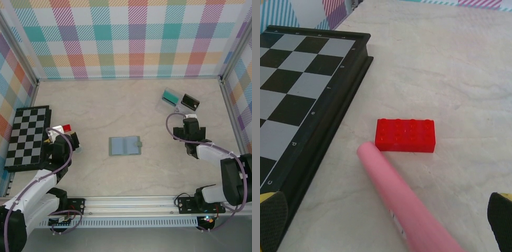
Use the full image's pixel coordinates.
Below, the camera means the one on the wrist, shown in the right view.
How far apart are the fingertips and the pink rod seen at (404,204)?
about 0.081 metres

